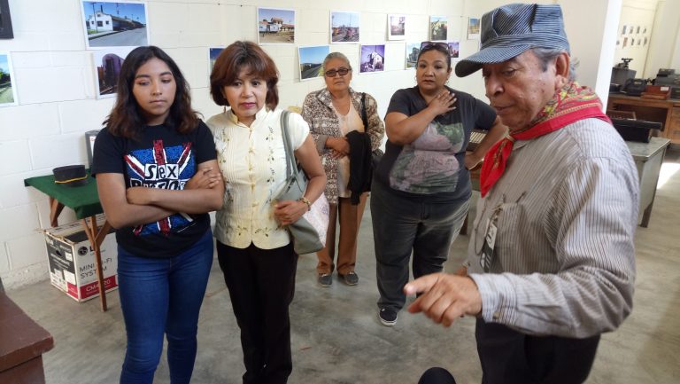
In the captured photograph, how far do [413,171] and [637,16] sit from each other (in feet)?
30.0

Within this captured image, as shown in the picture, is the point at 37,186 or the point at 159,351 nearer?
the point at 159,351

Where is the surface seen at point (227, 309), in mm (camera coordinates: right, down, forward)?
(-706, 742, 3004)

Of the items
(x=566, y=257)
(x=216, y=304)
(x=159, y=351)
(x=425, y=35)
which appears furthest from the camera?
(x=425, y=35)

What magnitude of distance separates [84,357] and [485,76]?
2456 millimetres

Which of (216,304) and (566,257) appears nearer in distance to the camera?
(566,257)

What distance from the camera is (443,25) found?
6039mm

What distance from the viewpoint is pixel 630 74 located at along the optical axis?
26.3ft

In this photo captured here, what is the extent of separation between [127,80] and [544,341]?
60.0 inches

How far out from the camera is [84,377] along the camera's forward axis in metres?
2.37

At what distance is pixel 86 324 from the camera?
9.21ft

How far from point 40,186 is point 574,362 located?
2976mm

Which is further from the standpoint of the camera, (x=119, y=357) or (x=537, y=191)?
(x=119, y=357)

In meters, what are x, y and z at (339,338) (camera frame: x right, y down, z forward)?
(0.00, 0.84, 2.75)

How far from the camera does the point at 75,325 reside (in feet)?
9.15

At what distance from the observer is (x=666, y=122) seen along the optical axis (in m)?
7.19

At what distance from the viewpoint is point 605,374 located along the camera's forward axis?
97.7 inches

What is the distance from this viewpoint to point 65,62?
2961 millimetres

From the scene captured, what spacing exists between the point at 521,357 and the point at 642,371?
1.93 meters

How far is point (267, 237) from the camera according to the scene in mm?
1887

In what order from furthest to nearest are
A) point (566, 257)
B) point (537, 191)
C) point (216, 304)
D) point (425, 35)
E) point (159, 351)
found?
point (425, 35), point (216, 304), point (159, 351), point (537, 191), point (566, 257)

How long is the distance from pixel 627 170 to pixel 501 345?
516 millimetres

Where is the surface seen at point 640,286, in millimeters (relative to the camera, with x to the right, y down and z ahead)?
(2186, 682, 3465)
